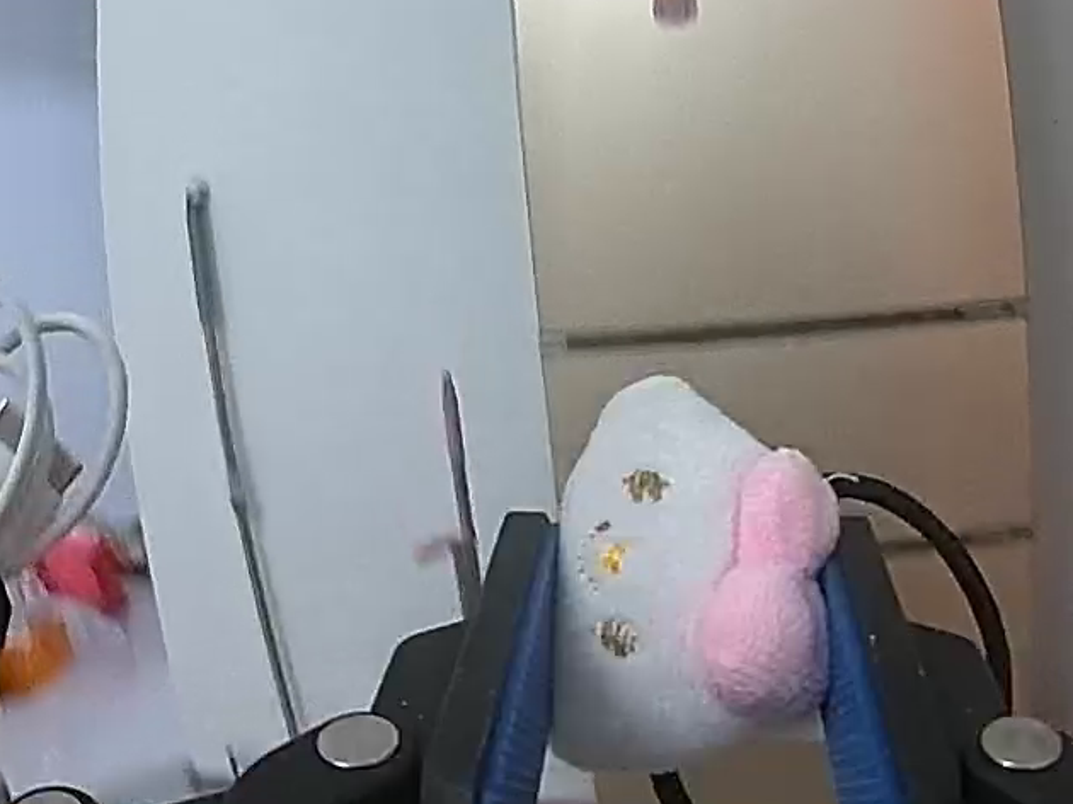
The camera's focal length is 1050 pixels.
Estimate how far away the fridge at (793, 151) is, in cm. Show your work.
Real size ≈ 51.2 cm
Edge pixels: (527, 173), (1011, 134)
Size in the image = √((1011 − 527)² + (173 − 134)²) = 486 px
Depth = focal length × real size ÷ size in the image = 1050 × 51.2 ÷ 486 = 110.6 cm
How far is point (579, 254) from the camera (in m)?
1.104
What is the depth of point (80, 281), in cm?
316.5
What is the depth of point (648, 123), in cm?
108.6
